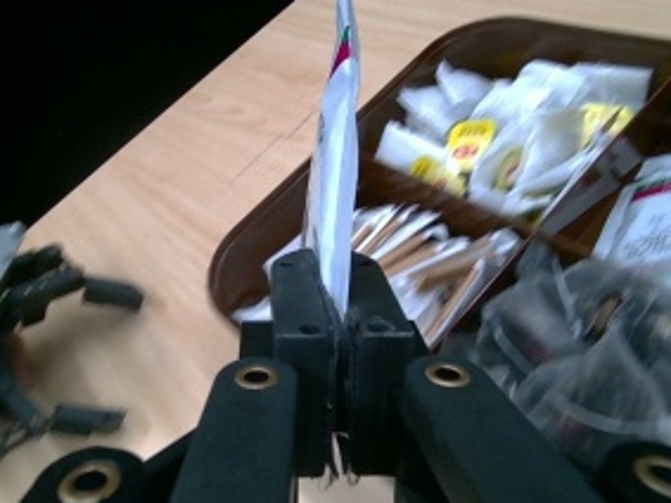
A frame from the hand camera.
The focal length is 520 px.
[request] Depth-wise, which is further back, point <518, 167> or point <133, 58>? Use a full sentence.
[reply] Comparing point <518, 167> with point <133, 58>, the object at greater depth is point <133, 58>.
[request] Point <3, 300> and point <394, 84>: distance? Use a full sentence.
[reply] Measured point to point, point <3, 300> and point <394, 84> are 10.6in apart.
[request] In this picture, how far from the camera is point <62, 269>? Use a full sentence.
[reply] The distance from the camera to point <62, 269> comes out to 12.8in.
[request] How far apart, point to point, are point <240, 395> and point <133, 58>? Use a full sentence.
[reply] As the crow flies, point <240, 395> to point <133, 58> is 25.8in.
